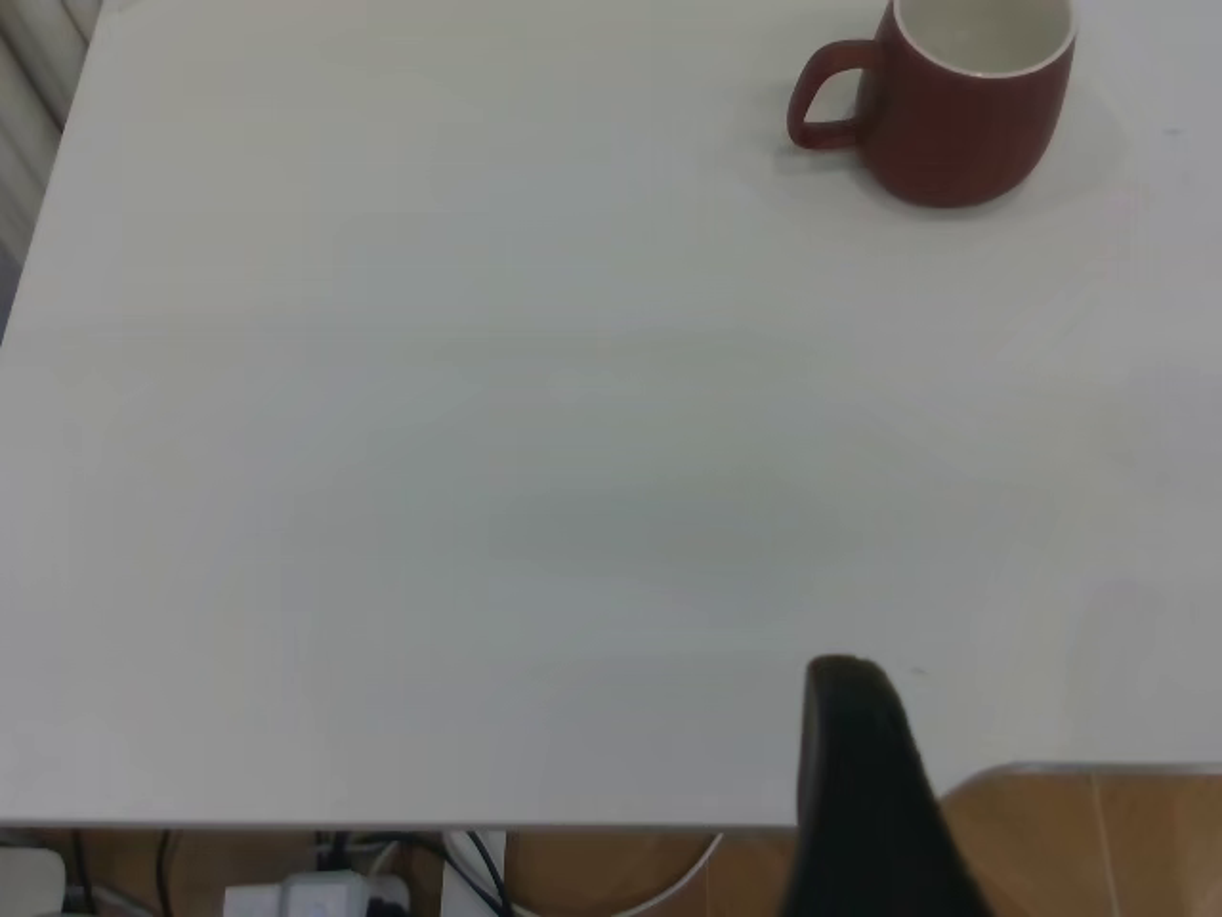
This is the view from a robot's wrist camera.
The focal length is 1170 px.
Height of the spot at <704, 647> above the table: 0 millimetres
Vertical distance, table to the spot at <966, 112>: 76 millimetres
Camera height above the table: 475 millimetres
